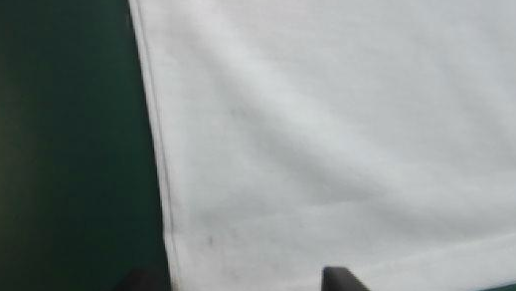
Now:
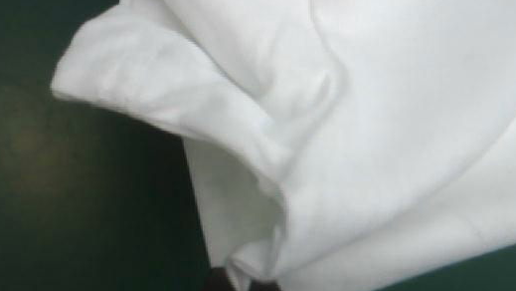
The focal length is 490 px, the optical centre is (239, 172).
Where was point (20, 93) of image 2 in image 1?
out of view
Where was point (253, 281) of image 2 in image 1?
on the gripper
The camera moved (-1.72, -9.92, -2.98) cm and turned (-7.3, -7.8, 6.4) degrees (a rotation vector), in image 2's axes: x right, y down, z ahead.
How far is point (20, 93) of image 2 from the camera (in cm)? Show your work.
Match in image 1: out of view, so can't triangulate
Depth by eye ≈ 18.4 cm
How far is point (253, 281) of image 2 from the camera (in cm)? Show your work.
Match in image 1: it moves with the camera, so can't triangulate
Depth by eye ≈ 10.6 cm
